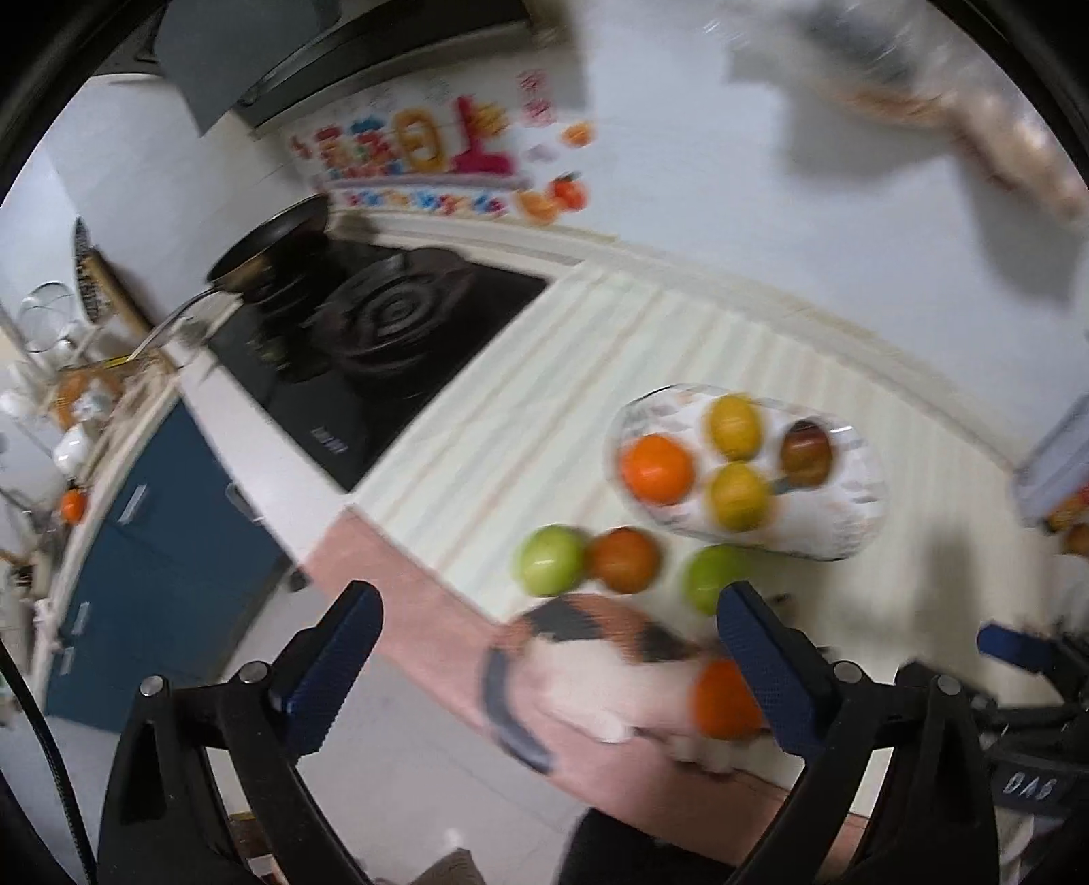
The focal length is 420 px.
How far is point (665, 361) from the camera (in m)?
0.468
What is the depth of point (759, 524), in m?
0.343
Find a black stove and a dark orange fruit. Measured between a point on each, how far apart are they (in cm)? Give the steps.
Black stove: at (382, 341), depth ~ 51.8 cm
Dark orange fruit: at (623, 559), depth ~ 31.0 cm
Offset across the image ~ 36.8 cm
Depth offset = 51.8 - 31.0 = 20.8 cm
Straight-line distance = sqrt(offset across the image**2 + depth offset**2) = sqrt(36.8**2 + 20.8**2) = 42.3 cm
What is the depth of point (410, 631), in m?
0.349
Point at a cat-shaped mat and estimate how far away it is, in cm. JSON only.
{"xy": [586, 654], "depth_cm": 32.1}
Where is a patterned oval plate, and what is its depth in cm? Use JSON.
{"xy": [844, 525], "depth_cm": 32.5}
